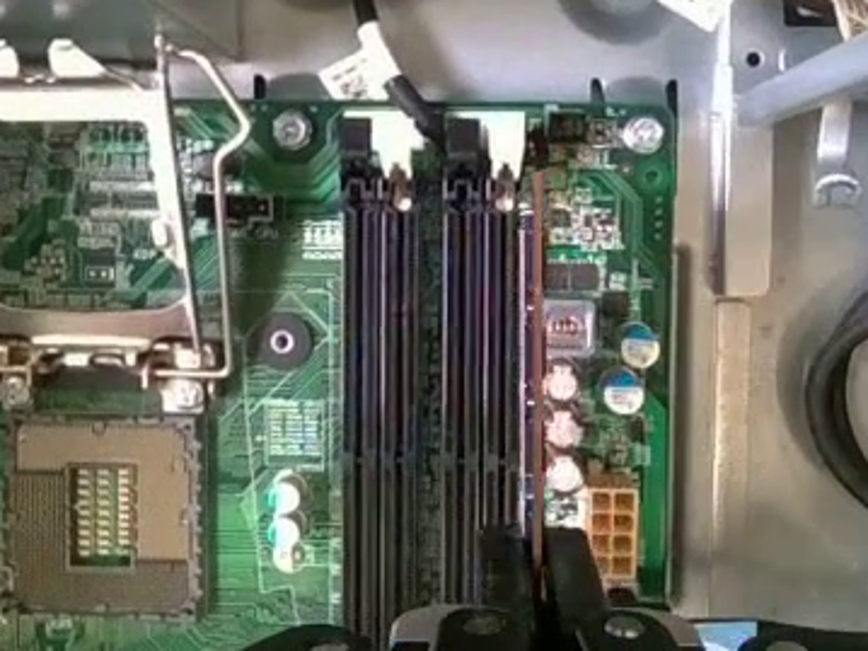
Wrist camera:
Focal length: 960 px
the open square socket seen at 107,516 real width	1.6 inches
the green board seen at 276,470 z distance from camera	7.9 inches
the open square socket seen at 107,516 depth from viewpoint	7.8 inches
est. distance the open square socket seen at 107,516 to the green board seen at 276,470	1.5 inches
